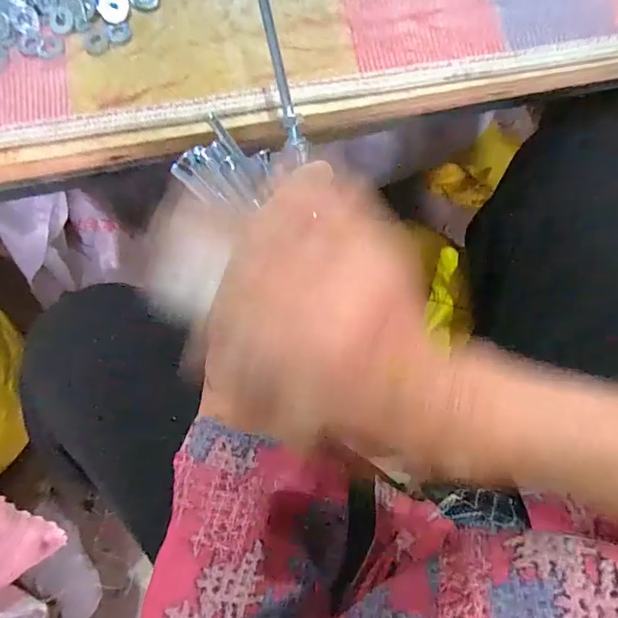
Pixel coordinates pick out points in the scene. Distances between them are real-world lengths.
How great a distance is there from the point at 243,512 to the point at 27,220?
0.39m

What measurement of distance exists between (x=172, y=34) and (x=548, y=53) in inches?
10.69

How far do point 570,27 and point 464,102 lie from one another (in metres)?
0.09

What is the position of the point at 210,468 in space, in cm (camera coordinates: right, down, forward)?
(-5.6, 9.2, 27.3)

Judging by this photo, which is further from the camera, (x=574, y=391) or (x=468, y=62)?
(x=468, y=62)

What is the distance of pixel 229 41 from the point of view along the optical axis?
34.2cm

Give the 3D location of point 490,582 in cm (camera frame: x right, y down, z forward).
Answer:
(8.9, 13.2, 21.9)

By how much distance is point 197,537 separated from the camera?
27.1 cm

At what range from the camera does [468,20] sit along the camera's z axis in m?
0.34

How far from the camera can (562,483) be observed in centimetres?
19.1

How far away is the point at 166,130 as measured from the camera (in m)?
0.33

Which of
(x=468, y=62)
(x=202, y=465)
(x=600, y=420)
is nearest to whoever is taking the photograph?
(x=600, y=420)

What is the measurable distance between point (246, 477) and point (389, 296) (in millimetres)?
152

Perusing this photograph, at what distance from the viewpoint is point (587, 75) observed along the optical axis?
0.32 meters

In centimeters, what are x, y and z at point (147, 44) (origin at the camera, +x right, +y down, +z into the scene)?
(-11.5, -19.1, 34.7)

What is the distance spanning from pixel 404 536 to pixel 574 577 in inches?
5.32

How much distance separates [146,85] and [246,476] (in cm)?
27.1

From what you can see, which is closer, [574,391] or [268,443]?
[574,391]

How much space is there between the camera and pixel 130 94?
332 millimetres

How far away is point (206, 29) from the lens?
1.137ft

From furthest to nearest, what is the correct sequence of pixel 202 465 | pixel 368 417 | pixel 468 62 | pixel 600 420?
pixel 468 62
pixel 202 465
pixel 600 420
pixel 368 417

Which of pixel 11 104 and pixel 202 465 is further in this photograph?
pixel 11 104

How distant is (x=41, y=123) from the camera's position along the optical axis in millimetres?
329
